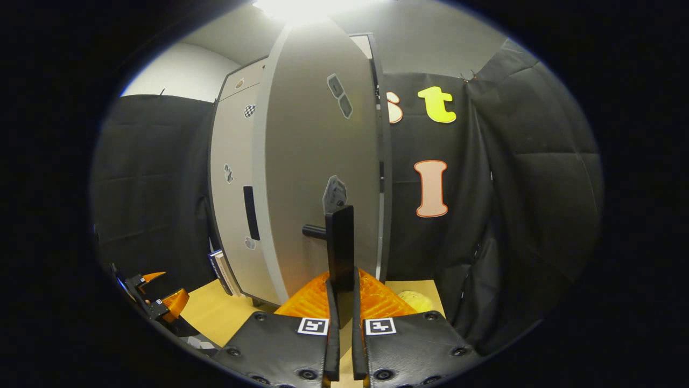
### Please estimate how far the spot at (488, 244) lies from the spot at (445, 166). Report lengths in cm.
~15 centimetres.

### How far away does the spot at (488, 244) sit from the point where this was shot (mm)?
~178 millimetres.

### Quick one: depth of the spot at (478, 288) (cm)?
~16 centimetres.

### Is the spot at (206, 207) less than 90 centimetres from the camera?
Yes.

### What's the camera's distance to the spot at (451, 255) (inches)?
~9 inches.

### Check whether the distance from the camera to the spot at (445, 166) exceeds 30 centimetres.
No.

